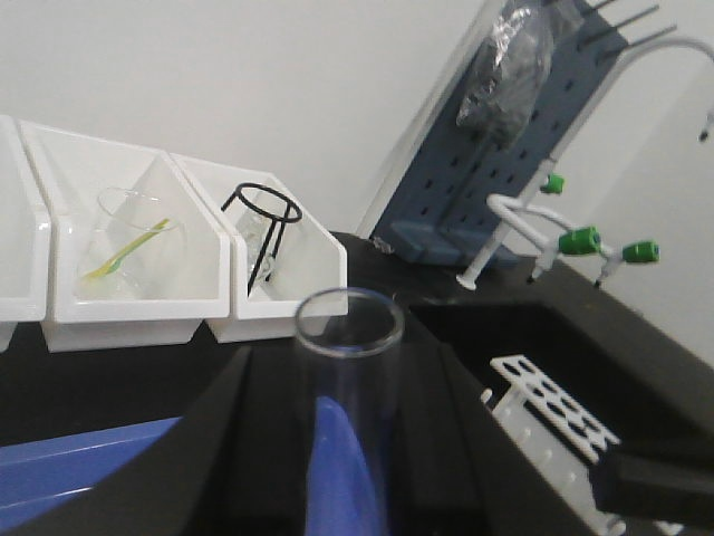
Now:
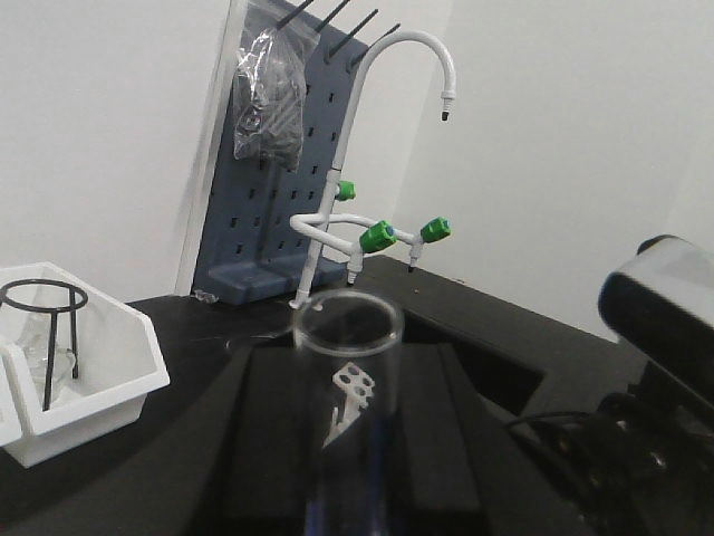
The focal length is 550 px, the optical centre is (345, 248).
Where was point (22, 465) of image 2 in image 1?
[217, 340]
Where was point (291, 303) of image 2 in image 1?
[458, 277]
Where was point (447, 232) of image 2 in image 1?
[655, 259]
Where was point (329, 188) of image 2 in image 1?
[538, 177]
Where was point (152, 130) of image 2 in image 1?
[389, 76]
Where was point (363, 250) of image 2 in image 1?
[559, 250]
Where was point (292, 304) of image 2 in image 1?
[459, 278]
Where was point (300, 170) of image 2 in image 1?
[512, 151]
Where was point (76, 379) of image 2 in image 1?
[267, 282]
